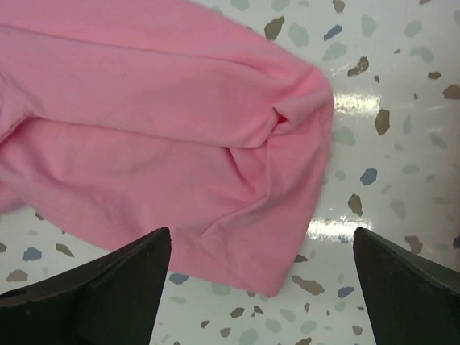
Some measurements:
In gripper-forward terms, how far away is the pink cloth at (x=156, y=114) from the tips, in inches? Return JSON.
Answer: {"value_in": 4.7}
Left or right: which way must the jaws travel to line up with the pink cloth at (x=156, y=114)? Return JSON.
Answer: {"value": "left"}
